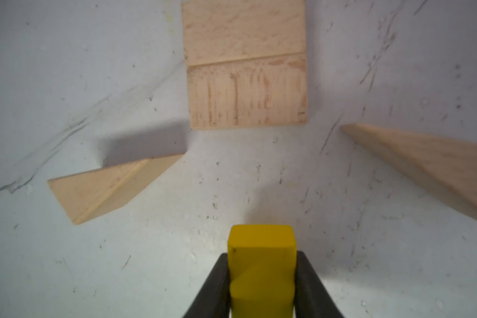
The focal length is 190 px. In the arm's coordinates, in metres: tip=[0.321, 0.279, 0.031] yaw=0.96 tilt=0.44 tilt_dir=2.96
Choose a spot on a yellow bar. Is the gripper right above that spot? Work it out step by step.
Yellow bar: pixel (260, 241)
Where the gripper would land: (261, 263)
Offset right in the image ≈ 0.002 m
Offset up in the image ≈ 0.018 m
Image right, in the arm's axes = (cos(yaw), sin(yaw)) = (cos(0.96), sin(0.96)) = (0.574, 0.819)
Image up, in the arm's axes = (-sin(yaw), cos(yaw)) = (-0.819, 0.574)
Move = offset right × image right + offset up × image up = 0.002 × (0.574, 0.819) + 0.018 × (-0.819, 0.574) = (-0.014, 0.012) m
Goal = tip + move = (0.321, 0.279) + (-0.014, 0.012) = (0.307, 0.291) m
Length of the move = √((-0.014)² + 0.012²) = 0.018 m
Lined up (within 0.02 m)? 0.018 < 0.02, so yes
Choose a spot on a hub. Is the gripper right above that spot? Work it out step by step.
Hub: pixel (246, 64)
Where the gripper would land: (261, 263)
Offset right in the image ≈ -0.007 m
Offset up in the image ≈ 0.092 m
Image right, in the arm's axes = (cos(yaw), sin(yaw)) = (cos(0.96), sin(0.96)) = (0.574, 0.819)
Image up, in the arm's axes = (-sin(yaw), cos(yaw)) = (-0.819, 0.574)
Move = offset right × image right + offset up × image up = -0.007 × (0.574, 0.819) + 0.092 × (-0.819, 0.574) = (-0.079, 0.047) m
Goal = tip + move = (0.321, 0.279) + (-0.079, 0.047) = (0.242, 0.326) m
Length of the move = √((-0.079)² + 0.047²) = 0.092 m
Lined up (within 0.02 m)? 0.092 ≥ 0.02, so no
